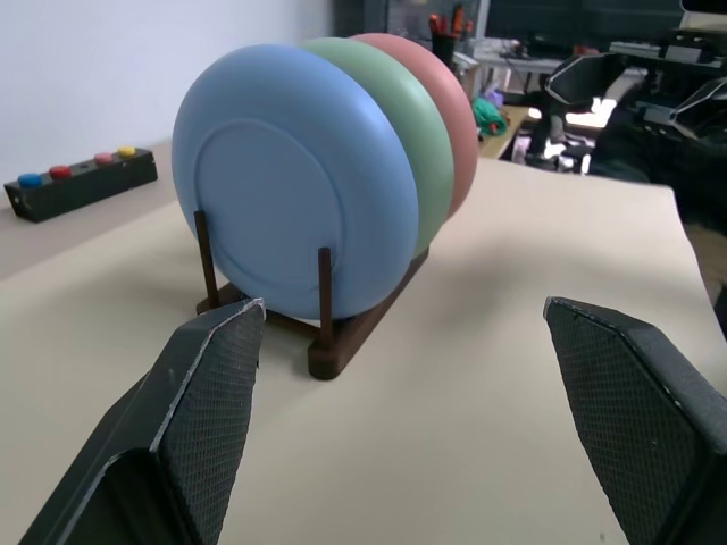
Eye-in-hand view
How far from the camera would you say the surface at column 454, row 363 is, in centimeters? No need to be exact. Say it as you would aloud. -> thirty-two centimetres
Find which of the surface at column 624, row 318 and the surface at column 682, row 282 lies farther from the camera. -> the surface at column 682, row 282
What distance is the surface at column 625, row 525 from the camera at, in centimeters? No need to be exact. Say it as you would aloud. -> seven centimetres
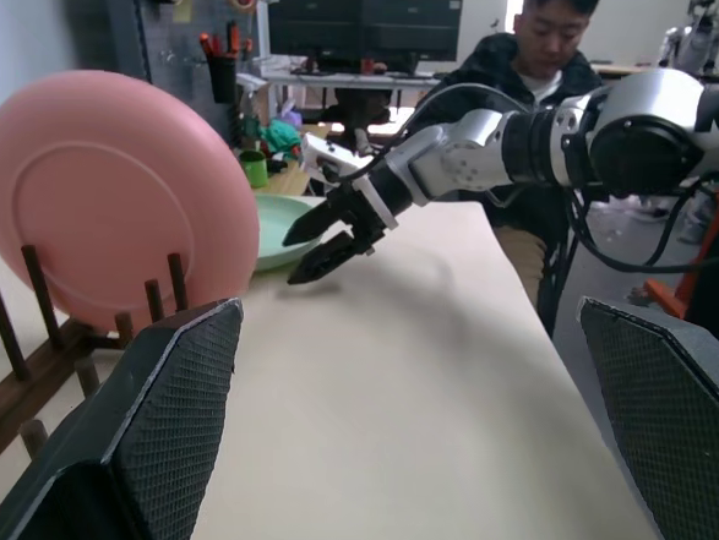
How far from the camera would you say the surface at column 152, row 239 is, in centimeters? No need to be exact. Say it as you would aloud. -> thirty-two centimetres
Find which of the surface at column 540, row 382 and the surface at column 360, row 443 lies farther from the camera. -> the surface at column 540, row 382
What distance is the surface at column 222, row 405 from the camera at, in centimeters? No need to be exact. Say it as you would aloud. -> nine centimetres
